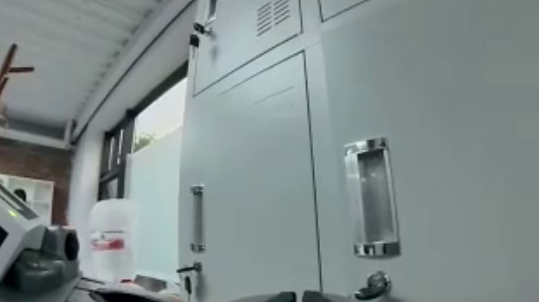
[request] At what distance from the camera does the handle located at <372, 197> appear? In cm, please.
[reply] 23.8 centimetres
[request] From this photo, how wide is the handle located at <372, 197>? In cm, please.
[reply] 4.6 centimetres
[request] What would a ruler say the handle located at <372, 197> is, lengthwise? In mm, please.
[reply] 110 millimetres
